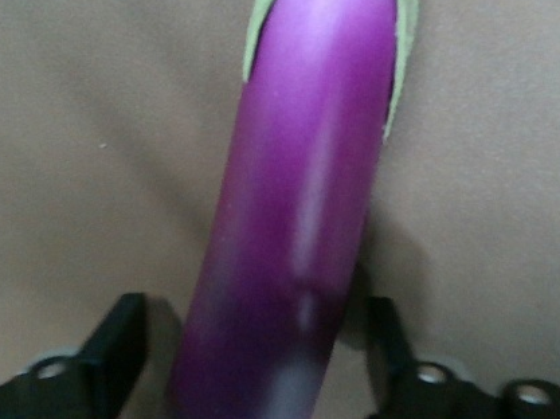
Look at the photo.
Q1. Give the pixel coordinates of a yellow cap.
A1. I'd need a view that shows the yellow cap, and this one doesn't.

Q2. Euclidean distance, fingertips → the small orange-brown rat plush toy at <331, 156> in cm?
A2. I can't spot any small orange-brown rat plush toy.

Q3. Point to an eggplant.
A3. <306, 215>

